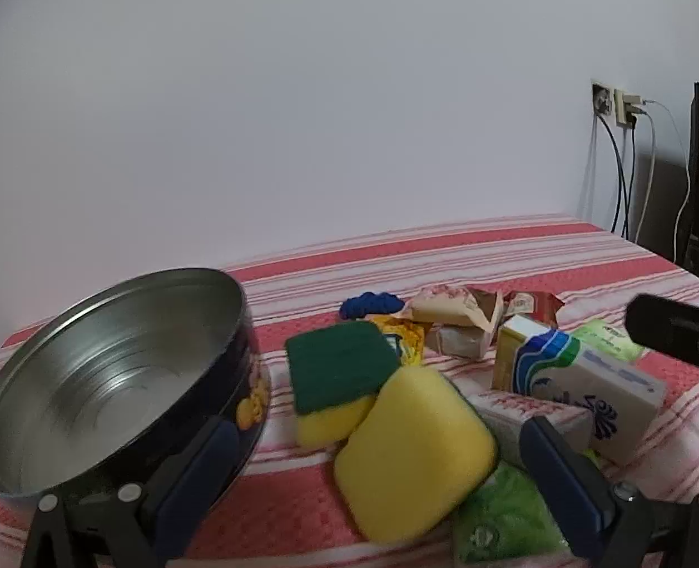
### what is the distance from camera to the surface at (149, 237) minus the distance to the surface at (429, 327)
6.8 inches.

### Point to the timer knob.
Timer knob not found.

### Give me the range from the camera to the empty round metal tin seen at (109, 381).
9.3 inches.

